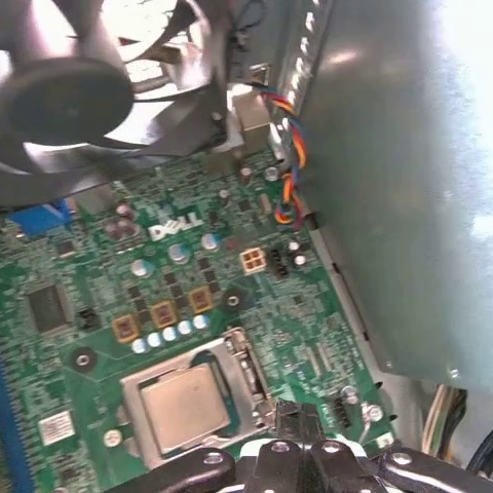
**Does the black fan lie within pixel columns width / 2 to width?**
no

**Which way should I slide the crop box to centre the black fan, left or right?**
left

**To stretch a string straight from the camera to one object, which needs the shorter string, the metal-framed socket or the black fan?**
the black fan

**A gripper starting at the camera moves straight at a fixed speed. Which of the cpu or the black fan takes less time to reach?**
the black fan

**Rotating the picture 90 degrees counterclockwise, which would sit farther right, the black fan or the cpu?**
the cpu

